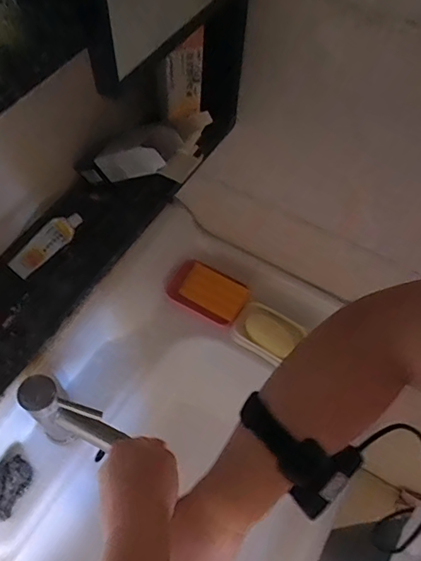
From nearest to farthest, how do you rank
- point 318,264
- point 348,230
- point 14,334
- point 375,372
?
point 375,372 → point 14,334 → point 348,230 → point 318,264

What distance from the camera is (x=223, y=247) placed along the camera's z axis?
32.88 inches

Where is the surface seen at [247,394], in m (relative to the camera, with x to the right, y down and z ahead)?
(0.061, 0.189, 0.744)

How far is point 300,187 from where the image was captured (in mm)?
634

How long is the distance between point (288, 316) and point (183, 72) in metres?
0.443

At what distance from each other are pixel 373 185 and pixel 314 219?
0.116 meters

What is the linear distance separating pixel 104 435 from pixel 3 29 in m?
0.454

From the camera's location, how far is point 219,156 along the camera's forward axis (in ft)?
2.237

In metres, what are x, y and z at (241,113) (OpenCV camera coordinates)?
(0.040, -0.214, 0.587)

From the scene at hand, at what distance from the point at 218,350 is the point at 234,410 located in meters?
0.102

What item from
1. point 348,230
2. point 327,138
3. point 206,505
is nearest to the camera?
point 206,505

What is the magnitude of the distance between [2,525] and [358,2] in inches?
29.88

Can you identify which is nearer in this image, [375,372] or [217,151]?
[375,372]

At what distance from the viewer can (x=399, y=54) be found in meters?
0.472

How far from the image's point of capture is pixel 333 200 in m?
0.619

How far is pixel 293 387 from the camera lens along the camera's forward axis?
0.353 meters

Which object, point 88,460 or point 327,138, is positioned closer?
point 327,138

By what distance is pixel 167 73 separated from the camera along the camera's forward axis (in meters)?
0.497

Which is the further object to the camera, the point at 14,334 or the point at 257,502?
the point at 14,334

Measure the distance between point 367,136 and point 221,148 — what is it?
0.212m

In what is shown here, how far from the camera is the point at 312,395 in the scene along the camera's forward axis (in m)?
0.349

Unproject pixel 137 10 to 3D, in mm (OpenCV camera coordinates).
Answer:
(-86, -321, 545)

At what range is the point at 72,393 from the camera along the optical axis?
0.692 metres
